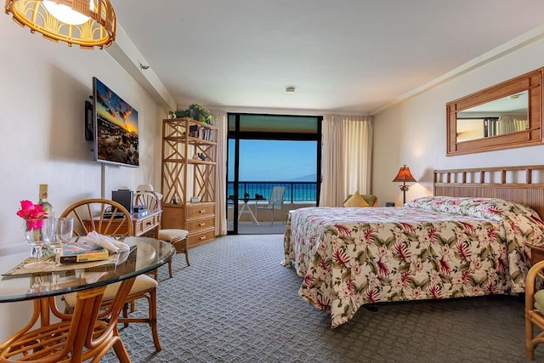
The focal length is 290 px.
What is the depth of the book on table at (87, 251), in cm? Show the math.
Endpoints: (60, 257), (109, 253)
Physical span ≈ 21.7 cm
Span in pixels = √((109 - 60)² + (257 - 253)²) = 49 px
Distance = focal length · physical span / span in pixels = 290 · 21.7 / 49 = 128.4 cm
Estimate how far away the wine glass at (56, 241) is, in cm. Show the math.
Endpoints: (58, 217), (57, 263)
Physical span ≈ 20.3 cm
Span in pixels = √((58 - 57)² + (263 - 217)²) = 46 px
Distance = focal length · physical span / span in pixels = 290 · 20.3 / 46 = 128.0 cm
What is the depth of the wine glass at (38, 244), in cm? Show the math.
Endpoints: (38, 218), (37, 268)
Physical span ≈ 21.0 cm
Span in pixels = √((38 - 37)² + (268 - 218)²) = 50 px
Distance = focal length · physical span / span in pixels = 290 · 21.0 / 50 = 121.8 cm
